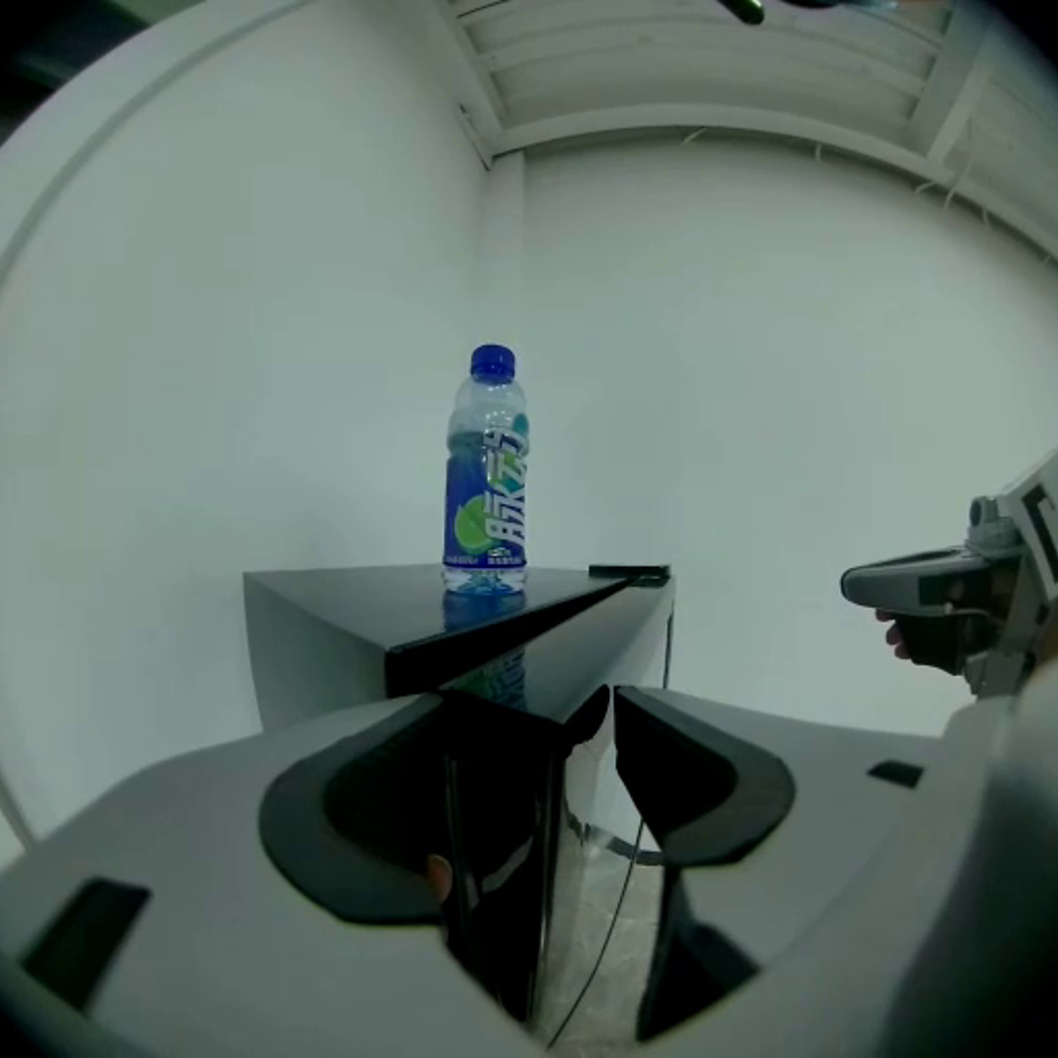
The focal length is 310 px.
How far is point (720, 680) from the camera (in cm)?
66.7
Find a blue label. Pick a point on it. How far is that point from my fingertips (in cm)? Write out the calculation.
Where the fingertips would meet: at (545, 675), depth: about 11.0 cm
Blue label: at (490, 525), depth: about 22.8 cm
Ahead = object depth - fingertip depth = 22.8 - 11.0 = 11.8 cm
Right of the fingertips: about -3.2 cm
Down from the fingertips: about -5.8 cm
Distance = sqrt(ahead^2 + right^2 + down^2) = sqrt(11.8^2 + (-3.2)^2 + (-5.8)^2) = 13.5 cm
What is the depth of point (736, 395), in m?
0.665
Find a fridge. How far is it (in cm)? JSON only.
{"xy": [375, 606], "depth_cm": 16.0}
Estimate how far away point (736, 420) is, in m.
0.666
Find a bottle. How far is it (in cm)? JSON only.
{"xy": [490, 478], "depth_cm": 22.8}
